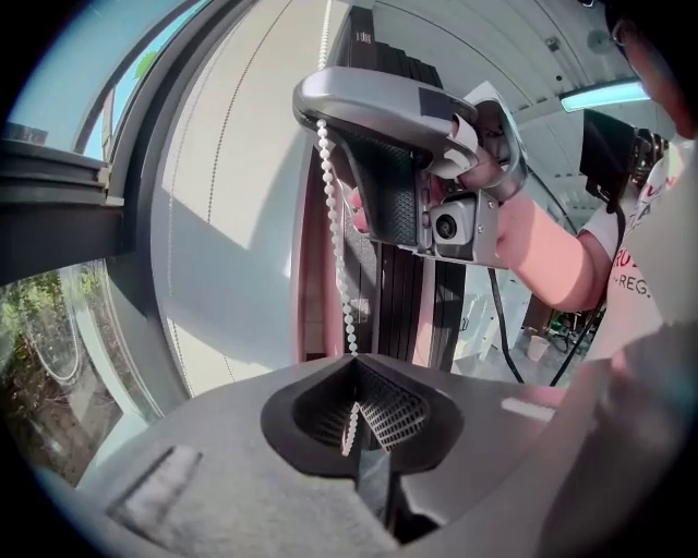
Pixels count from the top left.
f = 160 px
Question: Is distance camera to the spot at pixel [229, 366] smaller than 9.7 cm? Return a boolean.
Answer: False

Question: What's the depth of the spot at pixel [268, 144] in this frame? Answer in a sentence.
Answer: Seen from the camera, the spot at pixel [268, 144] lies at a depth of 17.5 cm.

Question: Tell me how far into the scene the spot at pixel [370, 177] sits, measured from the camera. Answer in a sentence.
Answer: Seen from the camera, the spot at pixel [370, 177] lies at a depth of 11.5 cm.

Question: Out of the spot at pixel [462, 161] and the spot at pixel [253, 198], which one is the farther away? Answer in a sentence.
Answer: In terms of distance to the camera, between the spot at pixel [462, 161] and the spot at pixel [253, 198] the larger belongs to the spot at pixel [253, 198].

